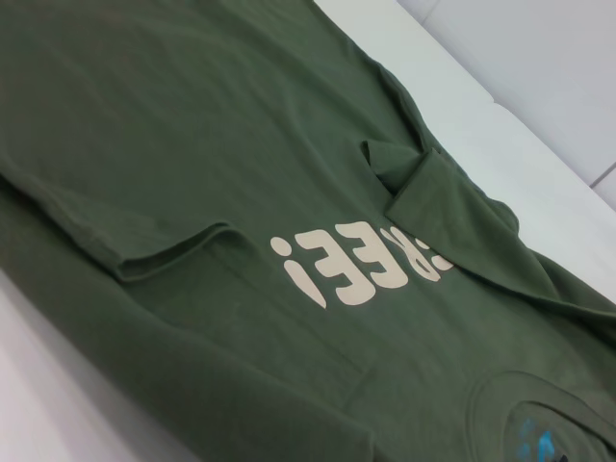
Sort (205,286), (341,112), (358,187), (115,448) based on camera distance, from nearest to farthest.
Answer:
(115,448) < (205,286) < (358,187) < (341,112)

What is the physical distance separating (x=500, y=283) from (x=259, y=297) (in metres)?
0.22

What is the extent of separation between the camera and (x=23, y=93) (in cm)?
29.8

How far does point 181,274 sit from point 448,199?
0.23 metres

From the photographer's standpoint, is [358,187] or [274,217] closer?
[274,217]

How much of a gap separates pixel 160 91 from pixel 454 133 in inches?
15.39

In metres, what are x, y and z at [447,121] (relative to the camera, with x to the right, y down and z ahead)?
(0.166, -0.130, 0.675)

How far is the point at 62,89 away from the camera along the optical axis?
1.046ft

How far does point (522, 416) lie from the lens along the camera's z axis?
337 mm

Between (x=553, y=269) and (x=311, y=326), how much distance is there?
0.27 meters

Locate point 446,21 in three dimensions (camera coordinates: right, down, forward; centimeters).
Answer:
(23.3, -34.5, 95.5)

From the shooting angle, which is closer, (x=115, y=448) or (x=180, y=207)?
(x=115, y=448)

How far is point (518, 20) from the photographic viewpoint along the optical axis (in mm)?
881

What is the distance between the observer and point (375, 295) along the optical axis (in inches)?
13.46

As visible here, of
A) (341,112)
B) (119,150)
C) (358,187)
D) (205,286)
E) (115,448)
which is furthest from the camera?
(341,112)

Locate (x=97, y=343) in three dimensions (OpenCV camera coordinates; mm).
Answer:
(-75, 40, 217)

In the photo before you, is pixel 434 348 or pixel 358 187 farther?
pixel 358 187

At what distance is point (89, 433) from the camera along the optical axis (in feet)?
0.65

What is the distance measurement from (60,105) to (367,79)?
368mm

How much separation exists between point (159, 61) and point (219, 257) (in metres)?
0.18

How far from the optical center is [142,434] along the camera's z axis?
20.7 cm

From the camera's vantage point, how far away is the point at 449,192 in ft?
1.41

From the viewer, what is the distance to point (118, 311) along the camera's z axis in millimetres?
225
